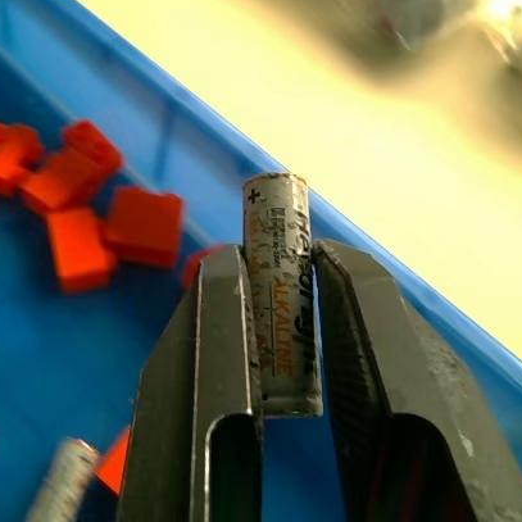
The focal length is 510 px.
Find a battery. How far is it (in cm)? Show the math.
Pixel: (277, 202)
Edges: (273, 173), (289, 415)
Size in pixels = √((289 - 273)² + (415 - 173)²) = 243 px
Actual size ≈ 4.6 cm
Distance = focal length × actual size / size in pixels = 510 × 4.6 / 243 = 9.7 cm
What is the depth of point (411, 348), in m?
0.064
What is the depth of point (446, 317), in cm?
15.7
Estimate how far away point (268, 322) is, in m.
0.090
